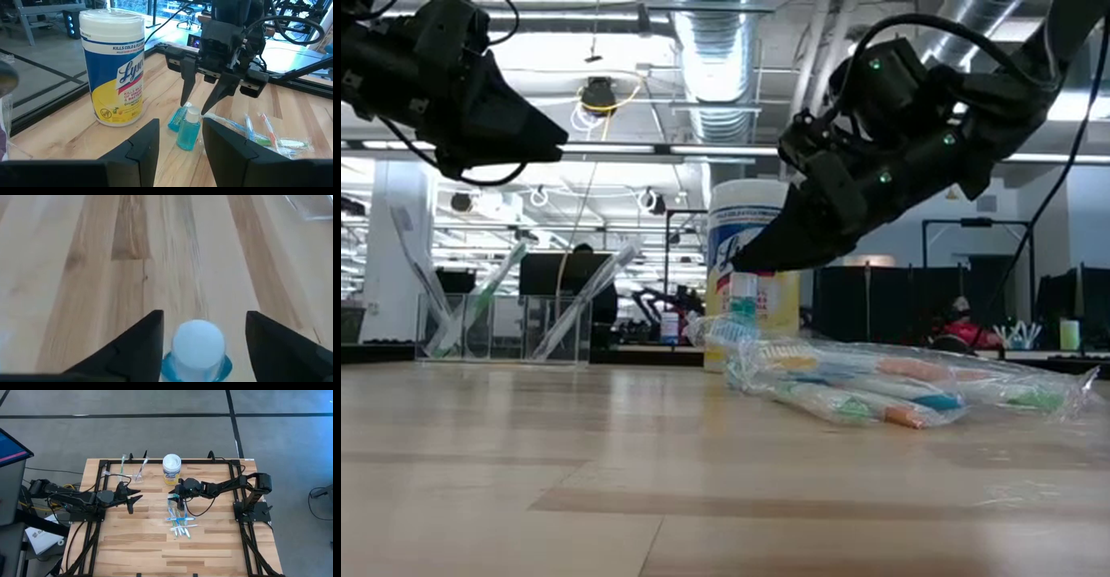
The hand-frame displacement from the fingertips to the cap at 197,344 is 0 centimetres left, 1 centimetre down and 0 centimetres back.
